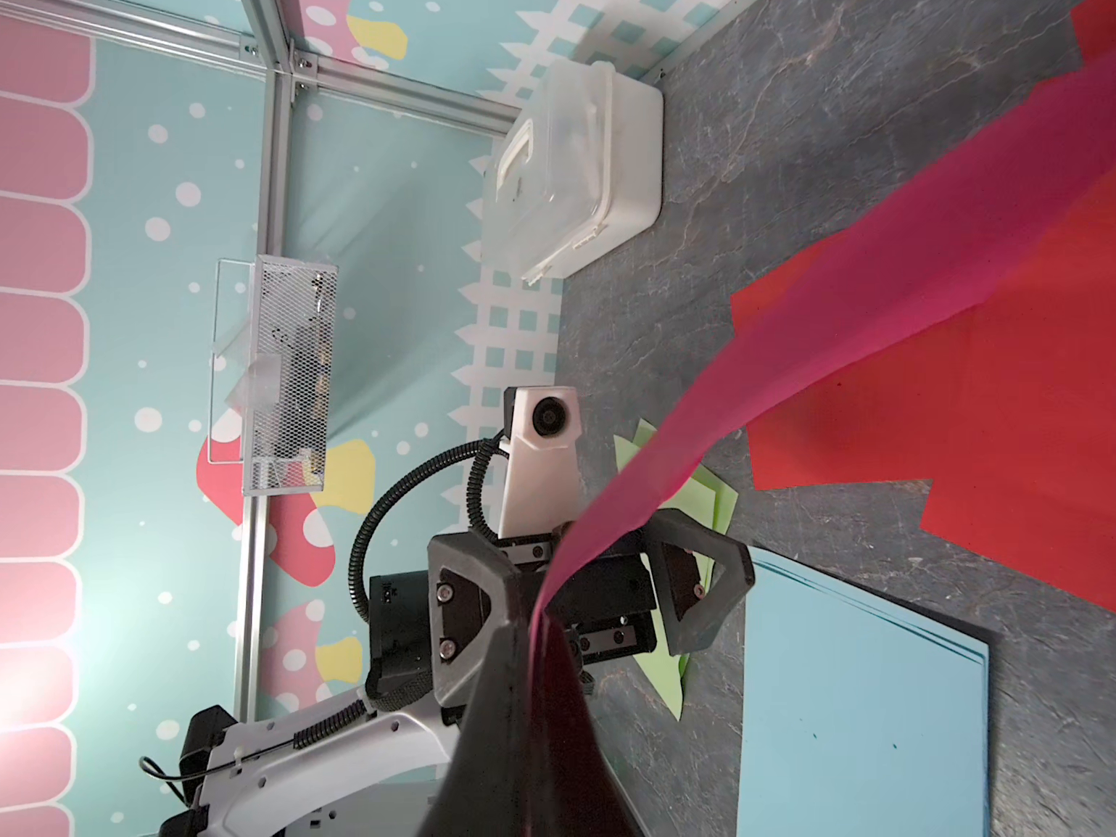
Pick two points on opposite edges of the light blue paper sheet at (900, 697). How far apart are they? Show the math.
Real size ≈ 15.4 cm
Edges: (745, 692), (987, 701)
Size in pixels = √((987 - 745)² + (701 - 692)²) = 242 px
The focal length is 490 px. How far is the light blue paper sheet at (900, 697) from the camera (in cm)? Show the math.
Depth = focal length × real size / size in pixels = 490 × 15.4 / 242 = 31.2 cm
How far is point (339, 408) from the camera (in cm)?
71.0
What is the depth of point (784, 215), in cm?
36.0
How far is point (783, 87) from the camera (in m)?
0.369
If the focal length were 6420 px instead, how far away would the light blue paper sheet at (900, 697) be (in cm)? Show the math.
Depth = focal length × real size / size in pixels = 6420 × 15.4 / 242 = 408.5 cm
